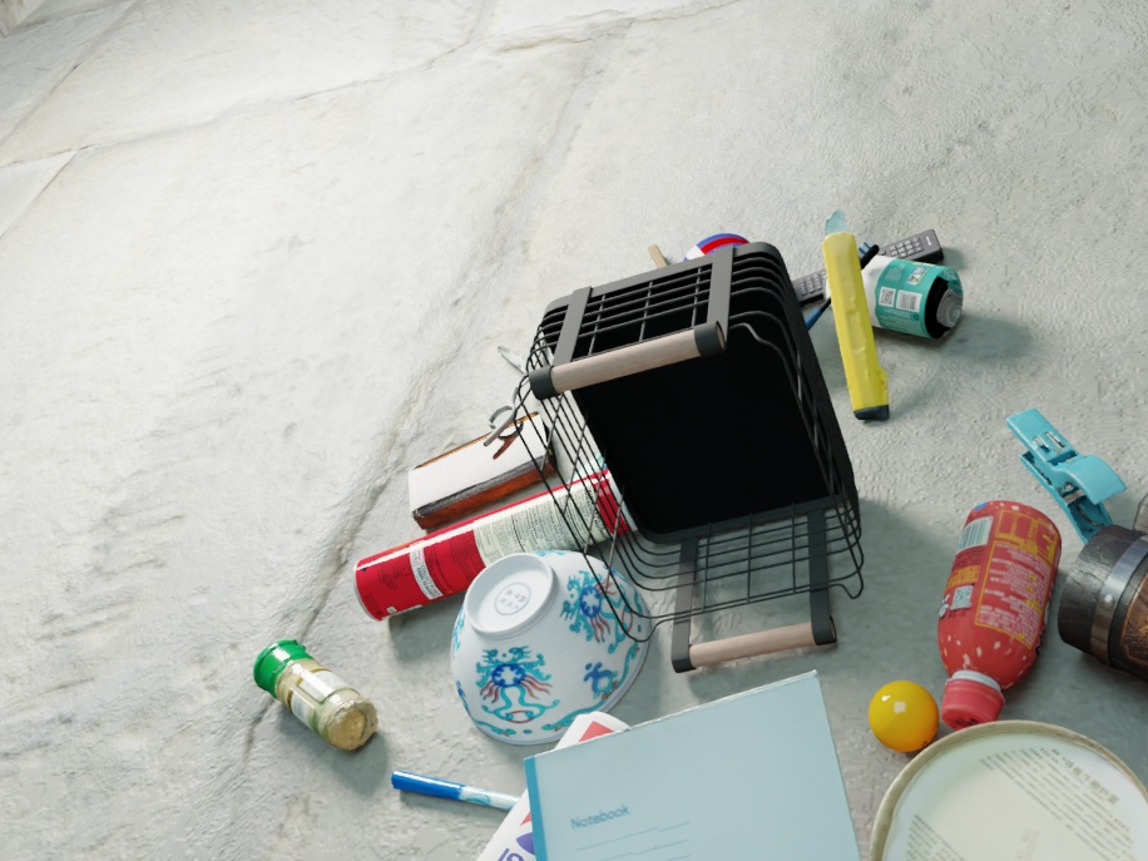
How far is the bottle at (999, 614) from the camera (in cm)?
67.0
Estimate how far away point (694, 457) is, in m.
0.656
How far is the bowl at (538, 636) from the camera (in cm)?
78.1
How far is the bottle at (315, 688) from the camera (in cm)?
82.9
